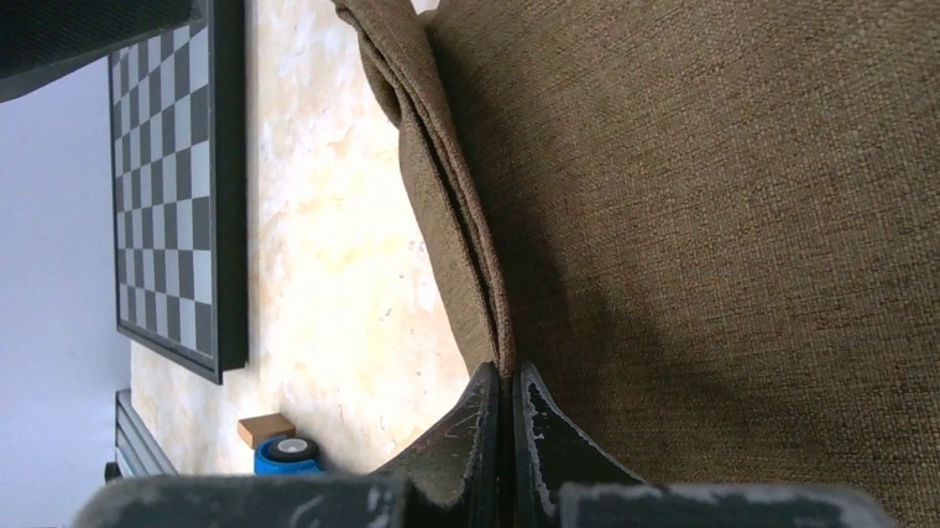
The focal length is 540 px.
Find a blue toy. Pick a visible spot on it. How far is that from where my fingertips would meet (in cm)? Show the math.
Where the fingertips would meet: pixel (510, 374), depth ~ 14.9 cm
Blue toy: pixel (286, 454), depth ~ 28.4 cm
Forward = object depth - fingertip depth = 28.4 - 14.9 = 13.5 cm
Right of the fingertips ~ -12.4 cm
Down from the fingertips ~ 6.2 cm
Total distance = sqrt(forward**2 + right**2 + down**2) = sqrt(13.5**2 + (-12.4)**2 + 6.2**2) = 19.4 cm
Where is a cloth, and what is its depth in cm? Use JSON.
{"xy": [726, 182], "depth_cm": 13.1}
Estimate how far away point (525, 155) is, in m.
0.174
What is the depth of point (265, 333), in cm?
34.3
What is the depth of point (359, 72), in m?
0.255
